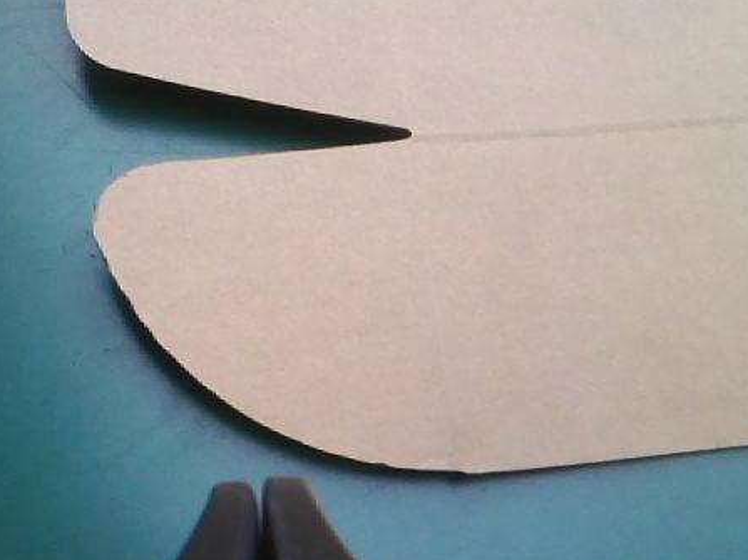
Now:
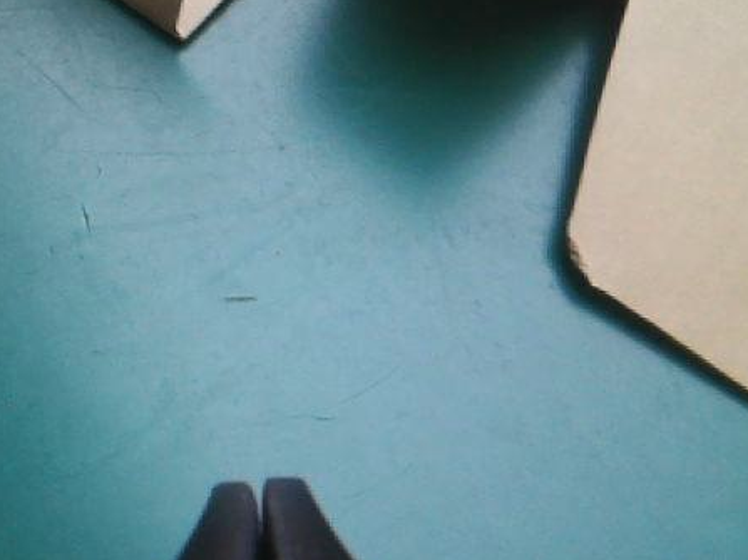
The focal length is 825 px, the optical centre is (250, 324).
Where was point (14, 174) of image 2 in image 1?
[26, 173]
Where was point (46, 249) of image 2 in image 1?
[57, 248]
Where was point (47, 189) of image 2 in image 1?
[59, 188]
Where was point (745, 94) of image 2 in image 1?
out of view
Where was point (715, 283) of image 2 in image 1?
[728, 282]
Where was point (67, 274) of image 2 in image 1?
[79, 273]
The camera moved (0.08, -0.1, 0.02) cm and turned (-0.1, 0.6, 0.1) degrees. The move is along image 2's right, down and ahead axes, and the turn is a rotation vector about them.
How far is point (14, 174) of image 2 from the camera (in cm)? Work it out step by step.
Match in image 1: (26, 173)
Lens distortion: small
Corrected for the turn = (26, 173) rotated by (0.1, -0.6, -0.1) degrees = (16, 171)
Disparity in y = 171 - 174 = -3 px, too small to triangulate
Estimated depth ≈ 24.3 cm
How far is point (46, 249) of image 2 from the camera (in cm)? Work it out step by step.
Match in image 1: (57, 248)
Lens distortion: small
Corrected for the turn = (57, 248) rotated by (0.1, -0.6, -0.1) degrees = (48, 247)
Disparity in x = 48 - 46 = 2 px, too small to triangulate
Estimated depth ≈ 23.5 cm
